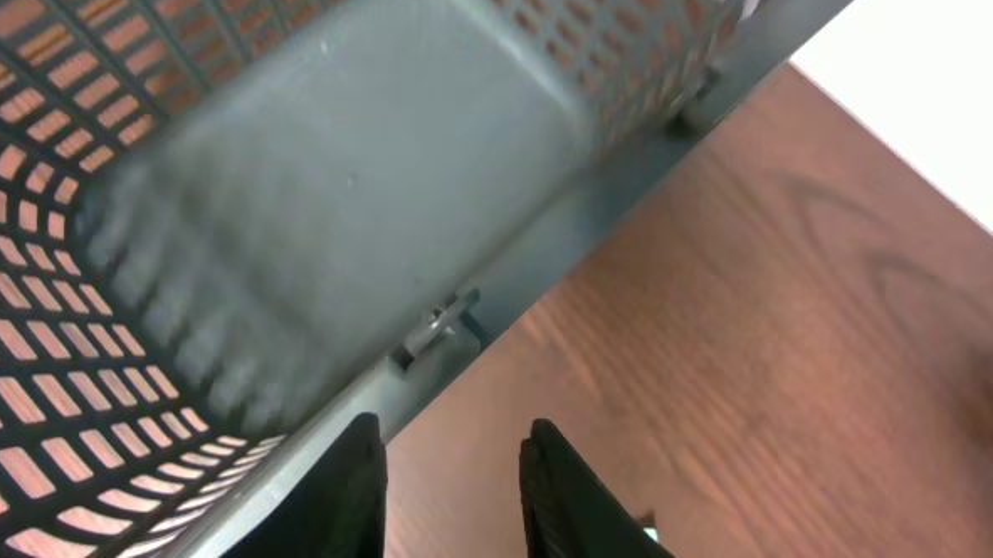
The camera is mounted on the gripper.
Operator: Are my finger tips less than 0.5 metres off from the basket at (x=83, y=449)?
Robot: Yes
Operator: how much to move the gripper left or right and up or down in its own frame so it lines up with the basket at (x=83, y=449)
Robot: Left by 0.169 metres, then down by 0.113 metres
